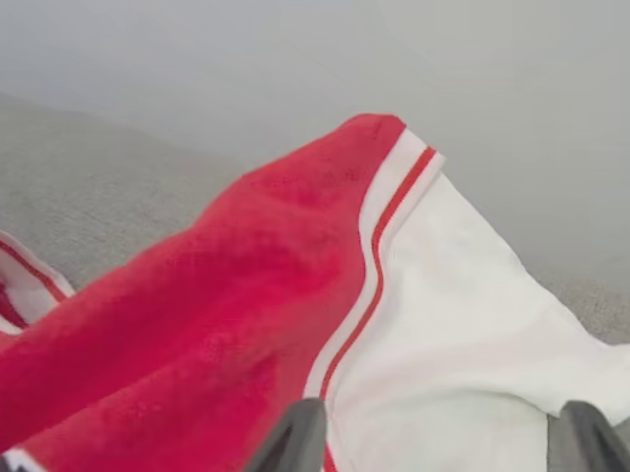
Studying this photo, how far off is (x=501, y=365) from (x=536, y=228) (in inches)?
10.62

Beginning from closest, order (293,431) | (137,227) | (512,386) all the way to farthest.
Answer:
(293,431) < (512,386) < (137,227)

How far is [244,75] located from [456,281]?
342 mm

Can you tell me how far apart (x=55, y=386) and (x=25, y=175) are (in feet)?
0.73

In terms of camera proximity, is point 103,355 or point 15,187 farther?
point 15,187

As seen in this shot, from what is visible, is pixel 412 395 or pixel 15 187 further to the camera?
pixel 15 187

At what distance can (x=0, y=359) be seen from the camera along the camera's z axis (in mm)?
165

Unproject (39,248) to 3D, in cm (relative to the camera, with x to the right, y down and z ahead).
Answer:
(-12.3, 0.7, 30.1)

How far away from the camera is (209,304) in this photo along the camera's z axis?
6.87 inches

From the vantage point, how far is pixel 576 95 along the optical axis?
1.207 ft

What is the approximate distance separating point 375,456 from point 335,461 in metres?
0.01

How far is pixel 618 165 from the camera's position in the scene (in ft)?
1.24

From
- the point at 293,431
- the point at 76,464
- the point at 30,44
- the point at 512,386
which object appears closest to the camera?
the point at 293,431

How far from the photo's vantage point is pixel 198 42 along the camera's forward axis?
51.4 centimetres

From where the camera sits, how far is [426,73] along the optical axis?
0.42 meters

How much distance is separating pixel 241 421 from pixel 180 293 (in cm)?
3.8

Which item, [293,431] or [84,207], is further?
[84,207]

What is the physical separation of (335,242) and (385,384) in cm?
5.1

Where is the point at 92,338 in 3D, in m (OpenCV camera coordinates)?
(-0.055, 0.027, 0.162)

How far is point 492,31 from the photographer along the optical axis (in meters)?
0.38

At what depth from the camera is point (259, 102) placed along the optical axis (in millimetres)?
517

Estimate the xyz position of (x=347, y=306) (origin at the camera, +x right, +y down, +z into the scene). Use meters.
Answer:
(0.010, 0.022, 0.189)

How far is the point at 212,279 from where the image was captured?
0.17 m
